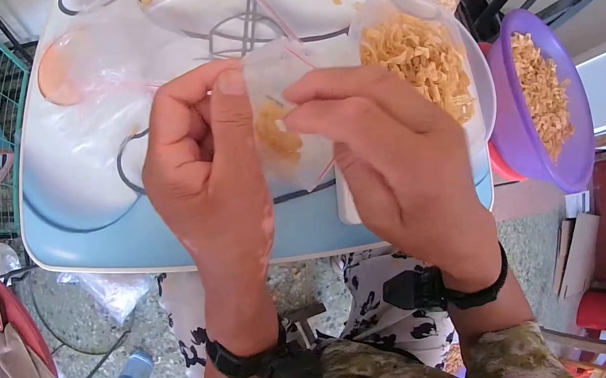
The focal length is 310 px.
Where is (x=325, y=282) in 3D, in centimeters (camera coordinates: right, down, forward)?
(6.5, 26.6, 83.8)

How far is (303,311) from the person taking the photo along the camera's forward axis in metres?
0.799

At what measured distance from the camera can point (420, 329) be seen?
395mm

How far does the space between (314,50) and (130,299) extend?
2.272ft

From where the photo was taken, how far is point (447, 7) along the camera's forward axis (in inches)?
14.79

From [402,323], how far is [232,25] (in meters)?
0.458

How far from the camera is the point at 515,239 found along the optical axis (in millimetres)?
1085

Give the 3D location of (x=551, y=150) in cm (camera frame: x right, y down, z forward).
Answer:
(54.6, -6.8, 50.0)

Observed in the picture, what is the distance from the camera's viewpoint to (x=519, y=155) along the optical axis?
42.7 centimetres

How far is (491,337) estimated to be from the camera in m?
0.232

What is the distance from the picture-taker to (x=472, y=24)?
1135mm

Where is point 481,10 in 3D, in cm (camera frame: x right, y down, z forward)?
(85.3, -81.0, 106.2)

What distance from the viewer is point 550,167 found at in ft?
1.201

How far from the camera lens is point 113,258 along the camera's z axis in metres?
0.258
